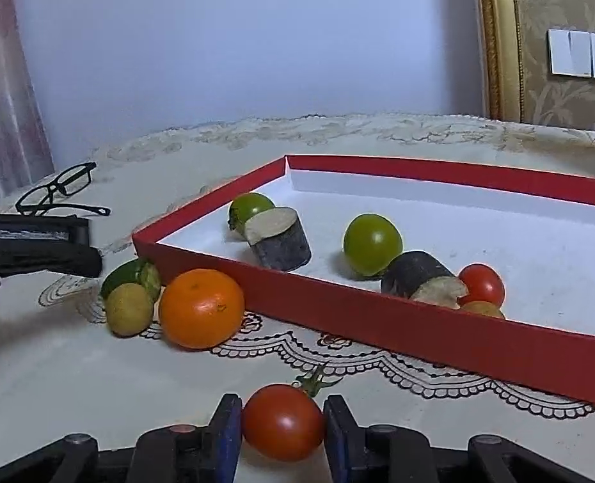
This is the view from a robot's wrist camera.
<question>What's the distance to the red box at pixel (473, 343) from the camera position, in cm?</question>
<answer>18.6</answer>
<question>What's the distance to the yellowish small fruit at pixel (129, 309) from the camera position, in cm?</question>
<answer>25.8</answer>
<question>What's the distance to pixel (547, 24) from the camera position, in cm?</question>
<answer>76.0</answer>
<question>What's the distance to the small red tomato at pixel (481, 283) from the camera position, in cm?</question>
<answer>22.2</answer>
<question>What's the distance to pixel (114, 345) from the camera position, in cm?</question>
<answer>25.8</answer>
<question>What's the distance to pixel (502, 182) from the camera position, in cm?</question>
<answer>33.8</answer>
